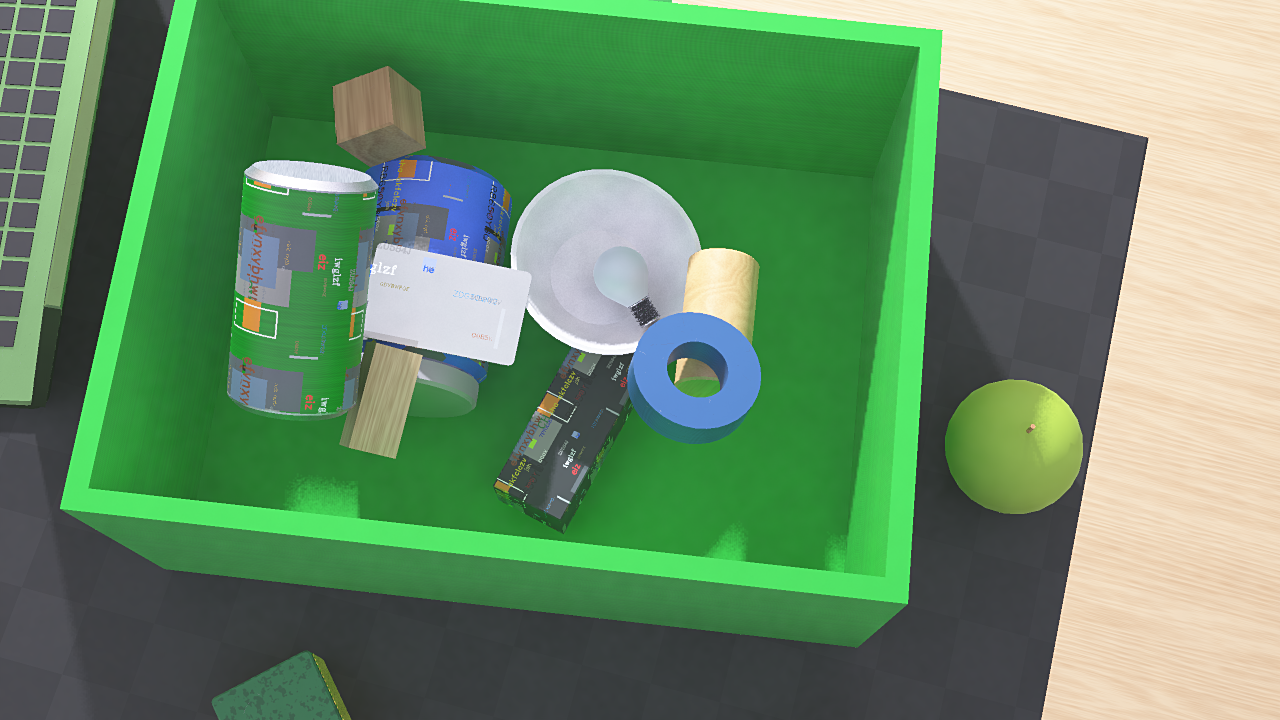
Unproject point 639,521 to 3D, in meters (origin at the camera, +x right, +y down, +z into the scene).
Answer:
(0.000, 0.094, 0.898)

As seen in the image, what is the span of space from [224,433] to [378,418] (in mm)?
148

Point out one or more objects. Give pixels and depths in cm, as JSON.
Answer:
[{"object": "bulb", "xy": [626, 281], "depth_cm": 85.7}, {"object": "bowl", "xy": [576, 243], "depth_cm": 89.4}]

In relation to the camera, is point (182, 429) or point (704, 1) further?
point (704, 1)

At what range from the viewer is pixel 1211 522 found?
1.838 meters

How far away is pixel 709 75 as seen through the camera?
85.9 cm

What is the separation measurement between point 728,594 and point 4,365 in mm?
463

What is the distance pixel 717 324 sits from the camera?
2.629ft

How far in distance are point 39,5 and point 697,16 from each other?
17.79 inches

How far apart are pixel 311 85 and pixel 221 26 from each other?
0.269ft

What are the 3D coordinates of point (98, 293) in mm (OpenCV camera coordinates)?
(-329, -40, 942)

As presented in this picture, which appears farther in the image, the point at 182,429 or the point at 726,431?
the point at 182,429

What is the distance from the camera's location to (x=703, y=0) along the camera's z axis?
6.703 ft

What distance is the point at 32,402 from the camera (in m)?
0.903

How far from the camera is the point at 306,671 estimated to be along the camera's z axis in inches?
32.89

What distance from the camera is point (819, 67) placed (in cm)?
83.6

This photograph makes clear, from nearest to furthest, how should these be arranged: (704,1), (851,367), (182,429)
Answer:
(182,429) → (851,367) → (704,1)

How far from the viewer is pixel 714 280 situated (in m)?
0.831
